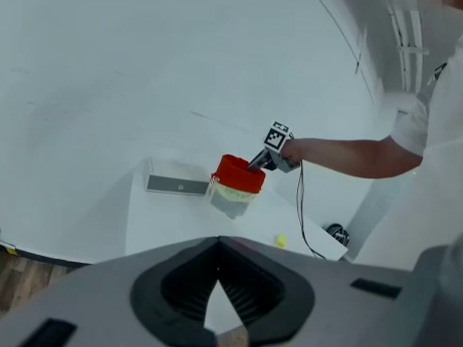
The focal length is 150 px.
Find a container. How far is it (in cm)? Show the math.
Position in the image: (233, 188)
Endpoints: (214, 173), (253, 199)
Size in pixels = √((253 − 214)² + (199 − 173)²) = 47 px
Actual size ≈ 16.5 cm
Distance = focal length × actual size ÷ size in pixels = 150 × 16.5 ÷ 47 = 52.7 cm
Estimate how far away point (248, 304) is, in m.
0.07
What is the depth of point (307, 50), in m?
0.71
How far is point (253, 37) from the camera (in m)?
0.57
